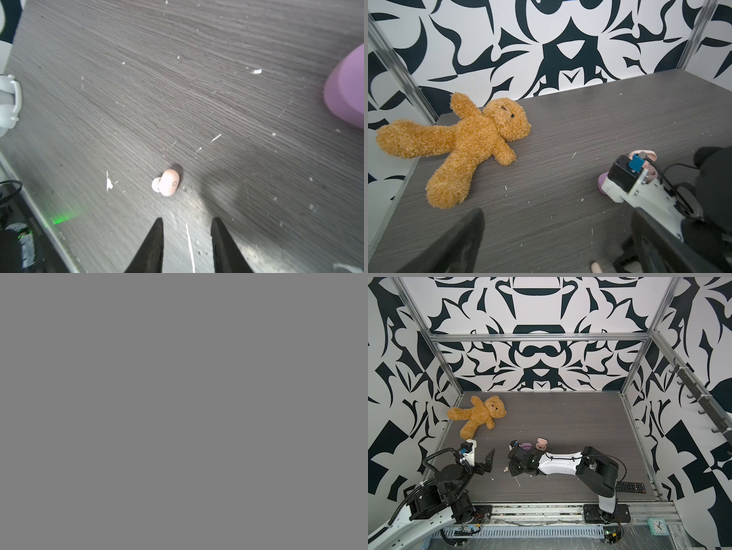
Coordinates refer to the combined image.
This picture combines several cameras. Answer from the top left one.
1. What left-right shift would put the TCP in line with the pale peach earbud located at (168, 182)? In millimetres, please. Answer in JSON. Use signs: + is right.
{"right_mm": -16}
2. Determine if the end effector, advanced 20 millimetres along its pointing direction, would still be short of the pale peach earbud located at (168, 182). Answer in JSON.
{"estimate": true}
